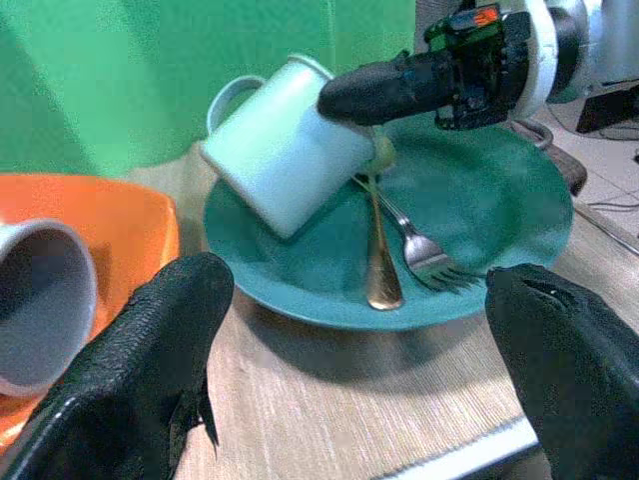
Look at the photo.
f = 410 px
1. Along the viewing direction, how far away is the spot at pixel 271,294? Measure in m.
0.21 metres
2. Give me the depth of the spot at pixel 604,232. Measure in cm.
25 centimetres
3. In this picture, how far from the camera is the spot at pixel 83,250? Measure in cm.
22 centimetres
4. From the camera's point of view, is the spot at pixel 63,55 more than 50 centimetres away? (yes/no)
no
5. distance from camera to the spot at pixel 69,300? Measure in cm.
22 centimetres
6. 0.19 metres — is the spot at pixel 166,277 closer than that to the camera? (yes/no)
yes
